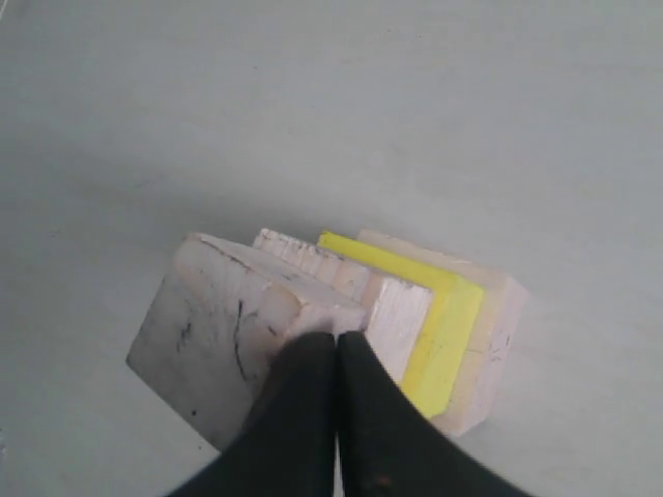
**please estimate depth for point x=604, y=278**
Maybe 0.288m.

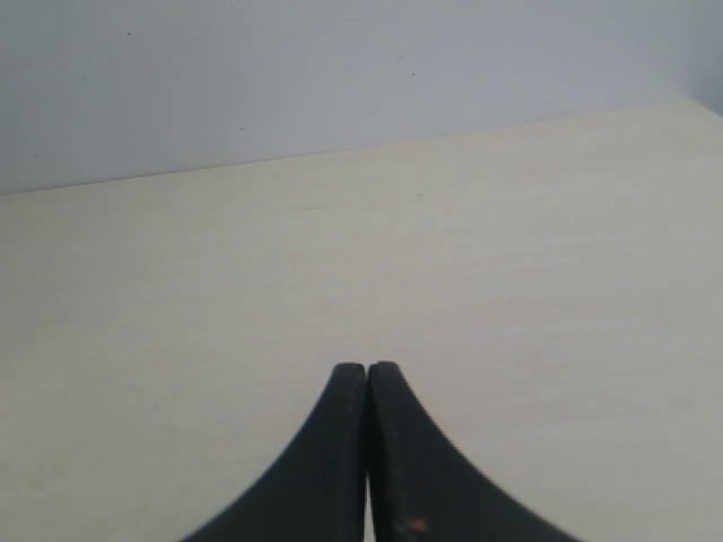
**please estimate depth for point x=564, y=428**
Maybe 0.313m.

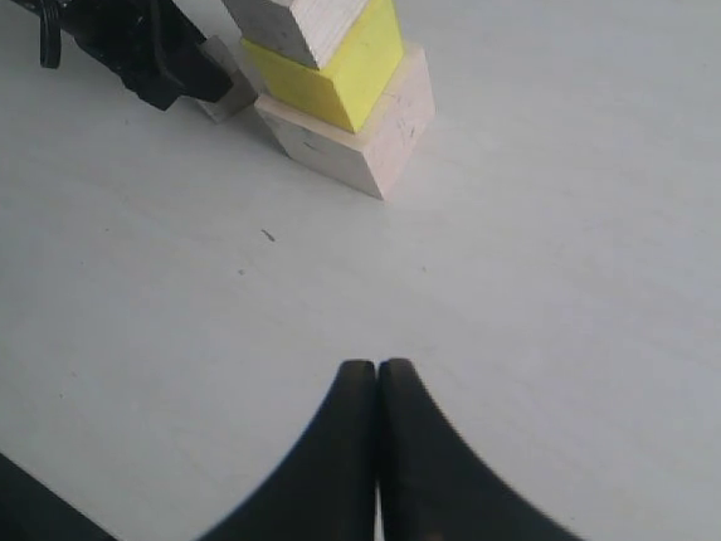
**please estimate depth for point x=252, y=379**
Maybe 0.419m.

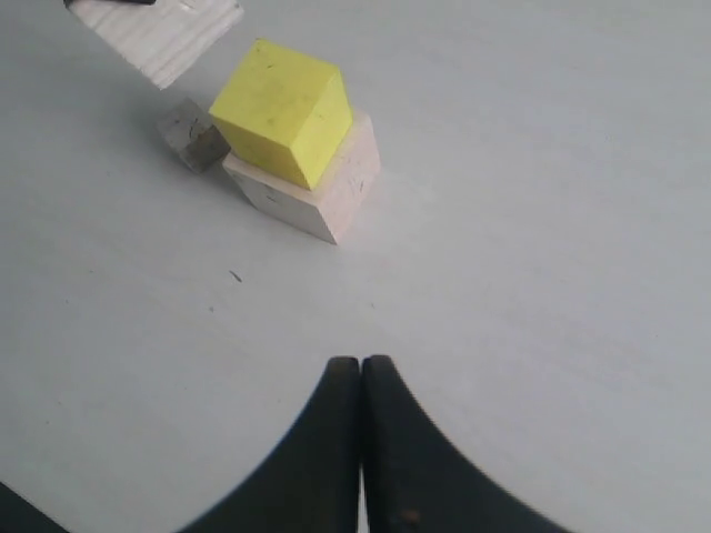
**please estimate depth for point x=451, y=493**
Maybe 0.068m.

